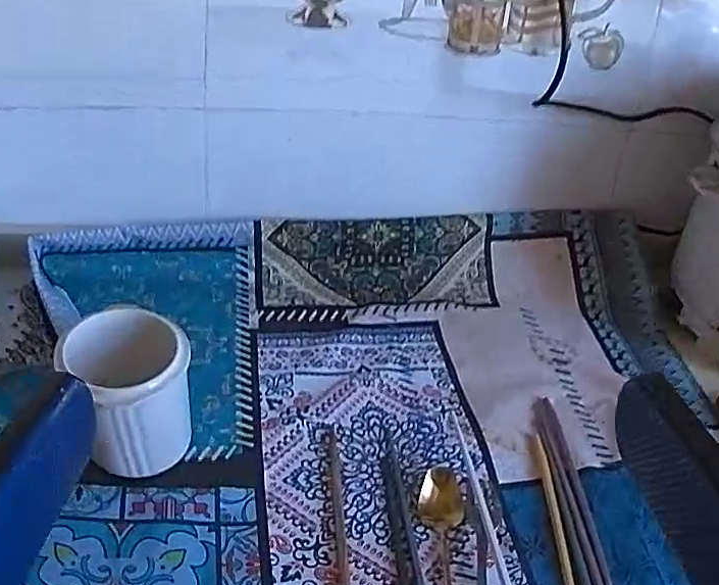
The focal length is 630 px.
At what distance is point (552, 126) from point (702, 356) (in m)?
0.292

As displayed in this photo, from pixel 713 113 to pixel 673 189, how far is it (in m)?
0.103

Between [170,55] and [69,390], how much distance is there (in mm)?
470

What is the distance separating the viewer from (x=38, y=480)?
96mm

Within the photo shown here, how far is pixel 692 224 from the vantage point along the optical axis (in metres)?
0.603

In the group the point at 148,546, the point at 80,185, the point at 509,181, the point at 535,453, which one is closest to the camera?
the point at 148,546

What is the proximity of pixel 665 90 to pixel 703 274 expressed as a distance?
0.202 meters

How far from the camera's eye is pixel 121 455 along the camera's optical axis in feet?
1.322

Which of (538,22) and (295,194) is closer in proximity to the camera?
(538,22)

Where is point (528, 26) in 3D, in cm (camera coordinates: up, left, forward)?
(24.6, -16.1, 53.5)

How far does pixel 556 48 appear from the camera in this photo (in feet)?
1.810

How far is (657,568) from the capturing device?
15.35 inches

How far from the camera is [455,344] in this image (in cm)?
58.2

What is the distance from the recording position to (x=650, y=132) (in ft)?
2.046

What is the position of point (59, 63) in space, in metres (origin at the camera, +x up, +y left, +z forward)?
(0.199, 0.273, 0.493)

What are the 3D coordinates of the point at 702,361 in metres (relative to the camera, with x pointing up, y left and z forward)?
(-0.083, -0.355, 0.583)

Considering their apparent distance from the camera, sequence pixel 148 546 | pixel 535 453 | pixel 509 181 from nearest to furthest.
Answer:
pixel 148 546
pixel 535 453
pixel 509 181

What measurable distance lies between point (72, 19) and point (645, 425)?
1.778 ft

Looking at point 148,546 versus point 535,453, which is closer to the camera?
point 148,546

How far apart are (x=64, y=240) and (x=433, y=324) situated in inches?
14.64

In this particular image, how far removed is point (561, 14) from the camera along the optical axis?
0.528m

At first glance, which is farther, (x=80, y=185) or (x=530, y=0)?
(x=80, y=185)

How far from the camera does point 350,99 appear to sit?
557 millimetres
